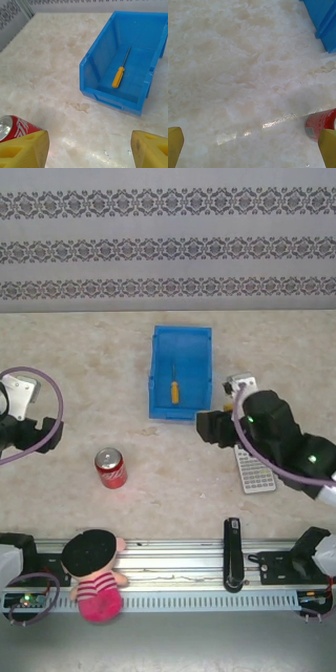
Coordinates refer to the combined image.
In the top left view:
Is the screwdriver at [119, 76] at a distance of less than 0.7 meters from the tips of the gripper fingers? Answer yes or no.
yes
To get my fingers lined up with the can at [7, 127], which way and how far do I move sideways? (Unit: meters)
0.161 meters to the left
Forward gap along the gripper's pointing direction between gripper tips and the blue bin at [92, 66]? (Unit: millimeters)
263 millimeters
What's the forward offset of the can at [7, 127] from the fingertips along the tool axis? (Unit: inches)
5.4 inches
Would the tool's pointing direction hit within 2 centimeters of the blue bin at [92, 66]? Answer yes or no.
no
